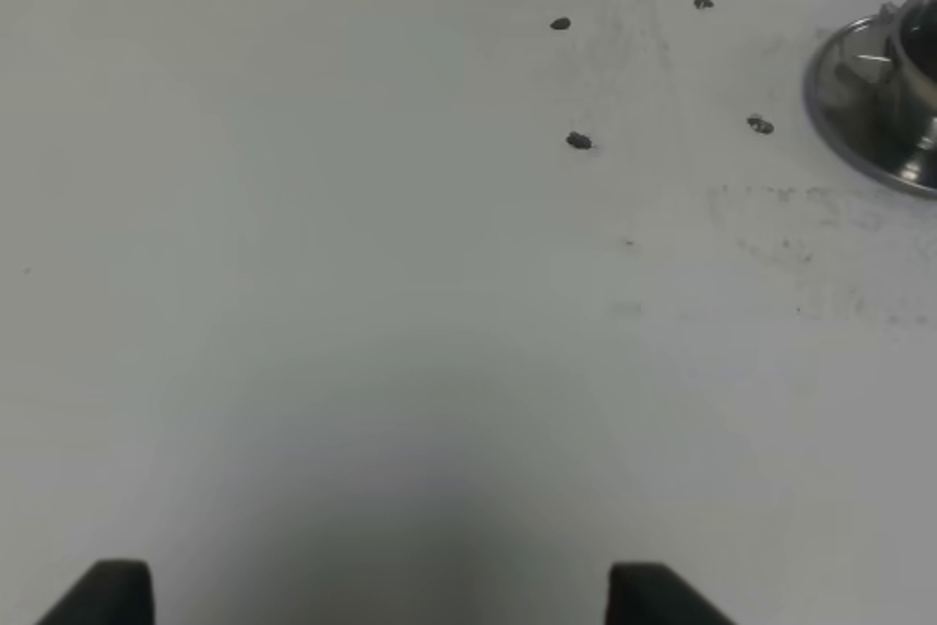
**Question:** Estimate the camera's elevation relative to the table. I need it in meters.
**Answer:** approx. 0.317 metres

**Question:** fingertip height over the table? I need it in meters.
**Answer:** approx. 0.196 metres

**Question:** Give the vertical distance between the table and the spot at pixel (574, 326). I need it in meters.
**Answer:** approx. 0.000 metres

